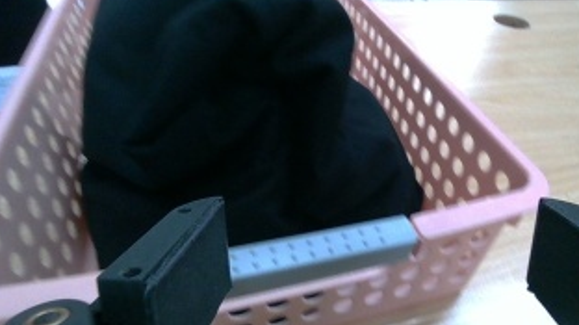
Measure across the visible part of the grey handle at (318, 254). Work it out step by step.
Actual size ≈ 1.4 cm
Opposite edges: (314, 233), (324, 276)
Size in the image = √((324 − 314)² + (276 − 233)²) = 44 px
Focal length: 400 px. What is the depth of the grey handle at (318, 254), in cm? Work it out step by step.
Depth = focal length × actual size / size in the image = 400 × 1.4 / 44 = 12.7 cm
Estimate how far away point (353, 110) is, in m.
0.198
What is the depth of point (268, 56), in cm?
13.6
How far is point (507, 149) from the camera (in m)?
0.176
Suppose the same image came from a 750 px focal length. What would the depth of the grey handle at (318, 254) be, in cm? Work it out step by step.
Depth = focal length × actual size / size in the image = 750 × 1.4 / 44 = 23.9 cm
